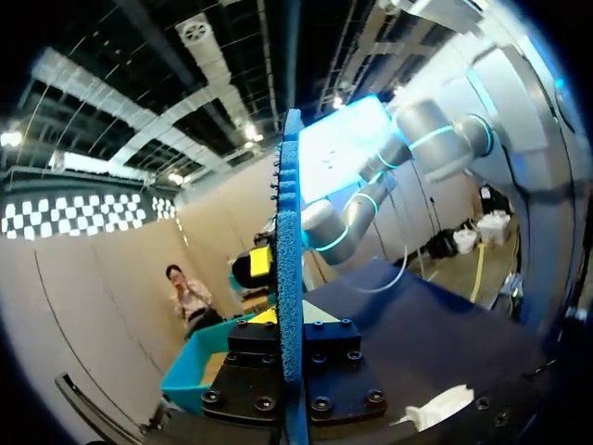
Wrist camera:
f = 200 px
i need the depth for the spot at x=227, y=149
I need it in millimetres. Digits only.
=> 5856
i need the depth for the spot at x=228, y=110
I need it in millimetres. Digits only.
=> 4285
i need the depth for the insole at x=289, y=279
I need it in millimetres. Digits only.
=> 63
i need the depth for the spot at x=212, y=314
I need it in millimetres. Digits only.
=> 1717
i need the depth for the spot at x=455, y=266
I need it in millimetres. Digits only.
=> 1542
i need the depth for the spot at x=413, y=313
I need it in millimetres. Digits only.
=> 490
